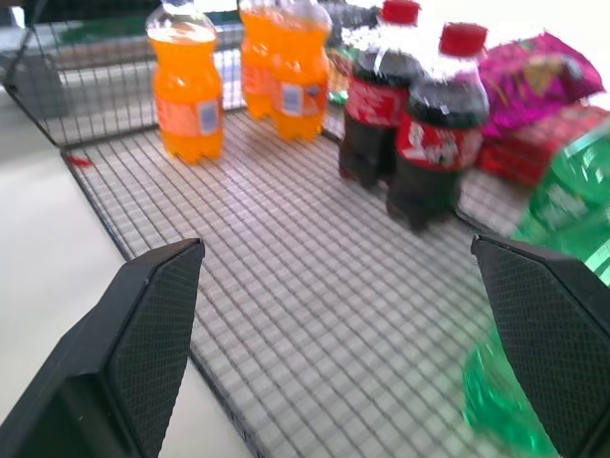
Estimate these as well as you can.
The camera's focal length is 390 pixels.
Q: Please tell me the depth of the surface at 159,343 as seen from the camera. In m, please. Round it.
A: roughly 0.07 m
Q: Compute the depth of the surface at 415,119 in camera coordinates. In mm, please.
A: roughly 279 mm
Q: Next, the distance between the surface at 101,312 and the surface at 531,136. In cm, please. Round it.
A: roughly 43 cm
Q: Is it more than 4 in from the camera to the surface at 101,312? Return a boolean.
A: false
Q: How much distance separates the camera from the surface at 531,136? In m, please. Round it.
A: roughly 0.39 m
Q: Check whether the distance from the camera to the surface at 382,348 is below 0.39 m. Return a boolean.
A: true
